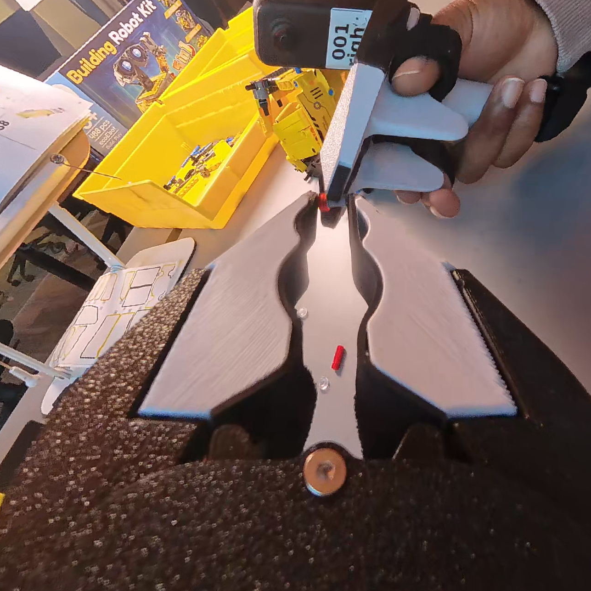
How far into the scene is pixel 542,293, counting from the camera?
About 19 cm.

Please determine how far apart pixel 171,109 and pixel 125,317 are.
It comes to 38 cm.

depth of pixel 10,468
Looks like 47 cm.

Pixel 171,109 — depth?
Roughly 62 cm from the viewpoint.

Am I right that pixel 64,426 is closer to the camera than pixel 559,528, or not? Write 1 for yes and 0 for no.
0

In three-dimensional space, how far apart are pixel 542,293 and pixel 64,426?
Around 21 cm.

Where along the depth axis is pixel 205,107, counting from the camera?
That's 56 cm.

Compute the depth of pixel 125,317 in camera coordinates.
Its depth is about 47 cm.

